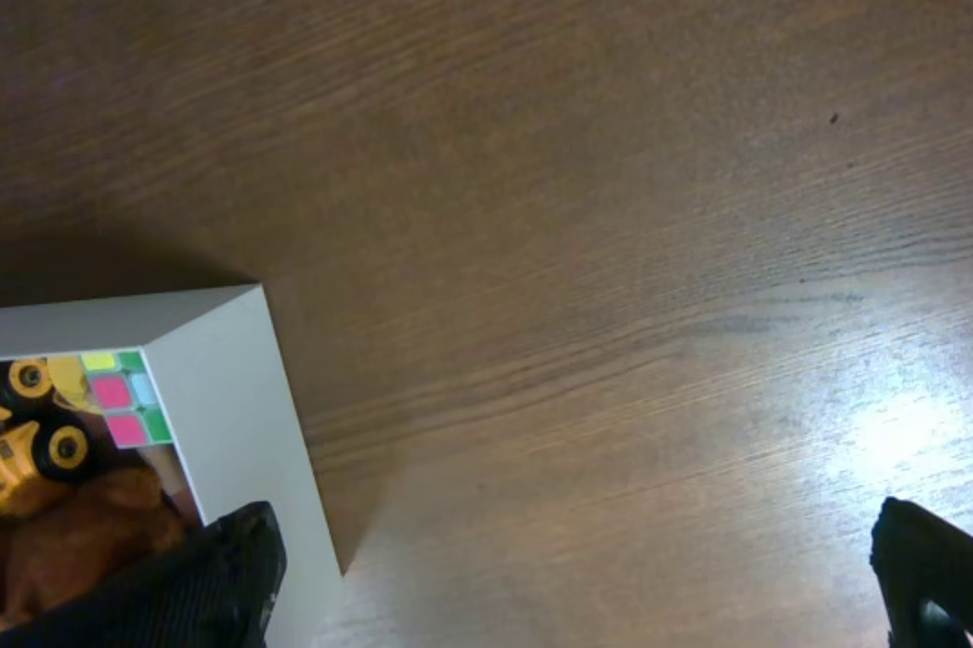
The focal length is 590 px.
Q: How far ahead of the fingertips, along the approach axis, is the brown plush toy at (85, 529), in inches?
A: ~5.8 in.
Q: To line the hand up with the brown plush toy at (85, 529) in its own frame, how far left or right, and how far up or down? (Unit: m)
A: Left by 0.239 m, then down by 0.144 m.
